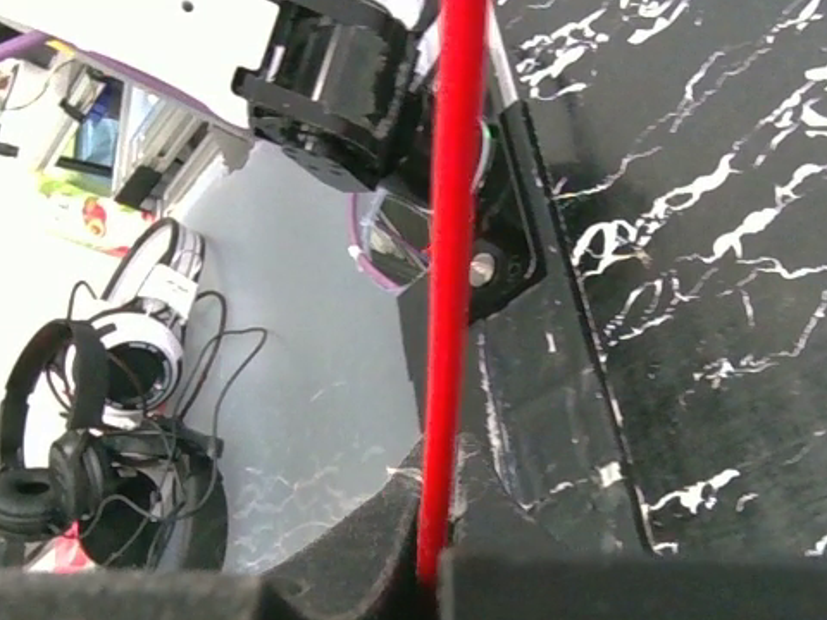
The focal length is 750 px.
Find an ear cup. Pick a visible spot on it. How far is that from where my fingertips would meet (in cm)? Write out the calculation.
Where the fingertips would meet: at (444, 449), depth ≈ 14.9 cm
Ear cup: at (23, 508), depth ≈ 60.1 cm
Forward = object depth − fingertip depth = 60.1 − 14.9 = 45.2 cm
Right of the fingertips ≈ -36.6 cm
Down from the fingertips ≈ 10.3 cm
Distance = √(forward² + right² + down²) = √(45.2² + (-36.6)² + 10.3²) = 59.1 cm
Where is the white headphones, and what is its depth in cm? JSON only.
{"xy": [150, 293], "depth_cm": 68.2}
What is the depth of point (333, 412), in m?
0.51
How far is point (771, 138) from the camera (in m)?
0.32
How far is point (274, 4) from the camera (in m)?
0.34
